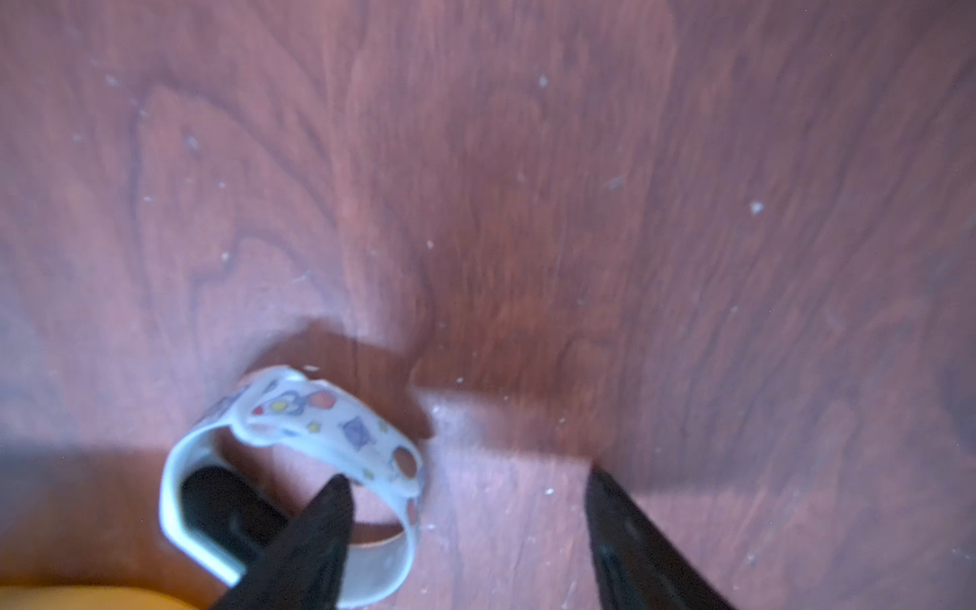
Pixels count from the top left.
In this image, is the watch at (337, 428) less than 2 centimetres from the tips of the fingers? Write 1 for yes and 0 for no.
0

